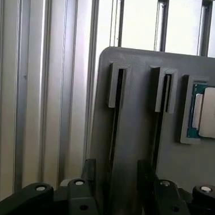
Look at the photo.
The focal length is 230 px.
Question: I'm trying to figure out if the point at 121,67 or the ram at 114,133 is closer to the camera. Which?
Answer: the point at 121,67

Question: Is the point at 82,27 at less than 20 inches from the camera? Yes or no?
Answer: yes

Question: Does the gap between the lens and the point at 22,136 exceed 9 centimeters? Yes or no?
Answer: yes

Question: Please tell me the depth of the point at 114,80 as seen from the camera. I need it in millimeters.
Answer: 173 millimeters

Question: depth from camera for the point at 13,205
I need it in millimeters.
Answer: 86 millimeters

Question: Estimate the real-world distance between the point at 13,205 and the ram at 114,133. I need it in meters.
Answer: 0.120 meters

